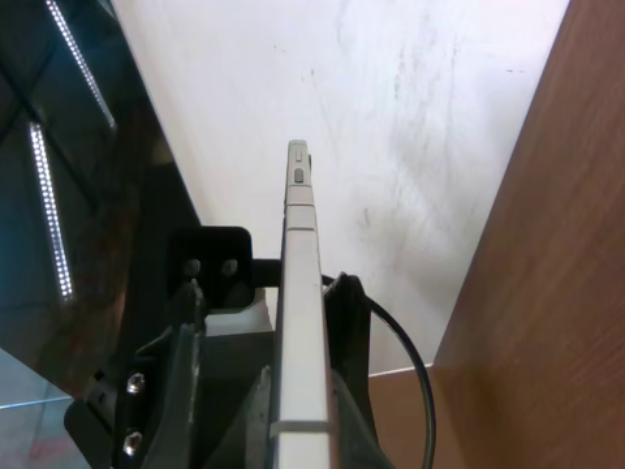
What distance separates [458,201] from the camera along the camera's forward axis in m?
0.54

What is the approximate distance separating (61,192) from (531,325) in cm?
271.8

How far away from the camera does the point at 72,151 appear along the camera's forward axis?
2.53 m

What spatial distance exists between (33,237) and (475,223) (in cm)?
253.6

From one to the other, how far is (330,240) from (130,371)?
1.399 ft

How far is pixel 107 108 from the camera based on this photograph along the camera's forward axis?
8.383 ft

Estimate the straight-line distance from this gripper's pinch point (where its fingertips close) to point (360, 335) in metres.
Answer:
0.04

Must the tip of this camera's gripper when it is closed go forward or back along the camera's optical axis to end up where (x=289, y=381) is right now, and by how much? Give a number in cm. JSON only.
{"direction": "back", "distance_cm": 2.3}

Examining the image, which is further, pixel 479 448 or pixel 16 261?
pixel 16 261

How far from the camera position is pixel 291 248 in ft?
0.35

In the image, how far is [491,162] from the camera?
0.50m

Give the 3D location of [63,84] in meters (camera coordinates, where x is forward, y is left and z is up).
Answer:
(2.304, 1.379, 0.832)

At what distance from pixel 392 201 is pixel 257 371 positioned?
0.38 metres

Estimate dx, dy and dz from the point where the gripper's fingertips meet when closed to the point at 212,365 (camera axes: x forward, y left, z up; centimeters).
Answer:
(8.5, 4.1, -2.1)

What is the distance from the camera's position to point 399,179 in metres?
0.50

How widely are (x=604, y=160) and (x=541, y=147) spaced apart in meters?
0.09

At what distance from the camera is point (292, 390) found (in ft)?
0.23

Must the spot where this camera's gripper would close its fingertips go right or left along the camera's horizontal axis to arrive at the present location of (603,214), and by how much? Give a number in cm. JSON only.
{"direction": "right", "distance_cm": 25.2}

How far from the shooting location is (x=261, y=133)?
0.43 meters

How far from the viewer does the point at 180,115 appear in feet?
1.32

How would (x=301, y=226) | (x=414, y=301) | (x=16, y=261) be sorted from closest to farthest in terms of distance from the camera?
(x=301, y=226)
(x=414, y=301)
(x=16, y=261)

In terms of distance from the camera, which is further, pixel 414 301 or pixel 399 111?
pixel 414 301

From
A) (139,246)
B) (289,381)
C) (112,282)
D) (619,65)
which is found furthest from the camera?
(112,282)

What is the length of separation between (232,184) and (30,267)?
7.902 feet

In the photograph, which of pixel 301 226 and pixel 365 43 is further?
pixel 365 43

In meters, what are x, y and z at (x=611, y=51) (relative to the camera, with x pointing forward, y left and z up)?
(0.329, -0.234, 0.143)

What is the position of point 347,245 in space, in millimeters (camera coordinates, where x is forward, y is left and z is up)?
(585, -47, -15)
